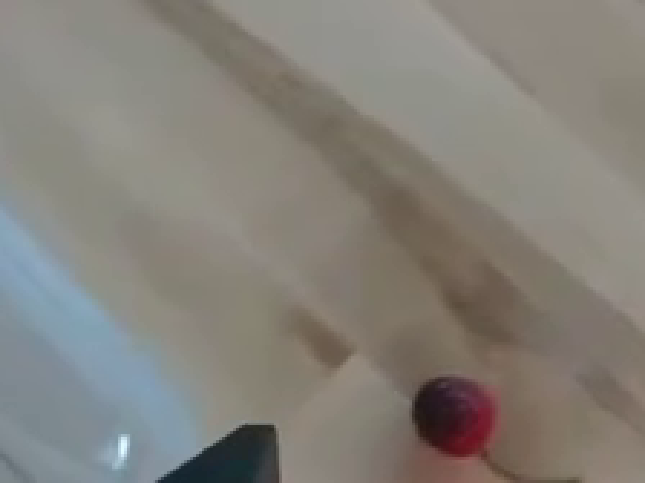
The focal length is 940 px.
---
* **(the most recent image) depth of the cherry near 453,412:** 24.0 centimeters
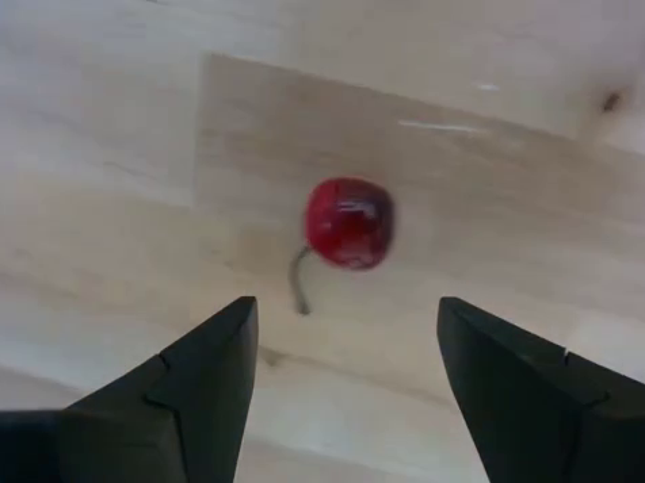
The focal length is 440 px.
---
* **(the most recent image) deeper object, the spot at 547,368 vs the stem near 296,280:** The stem near 296,280
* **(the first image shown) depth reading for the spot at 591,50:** 27.1 centimeters
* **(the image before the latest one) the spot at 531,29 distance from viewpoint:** 27.2 centimeters
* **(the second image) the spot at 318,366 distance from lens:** 14.4 centimeters
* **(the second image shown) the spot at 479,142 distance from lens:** 10.4 centimeters
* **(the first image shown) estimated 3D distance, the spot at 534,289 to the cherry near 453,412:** 4.6 centimeters
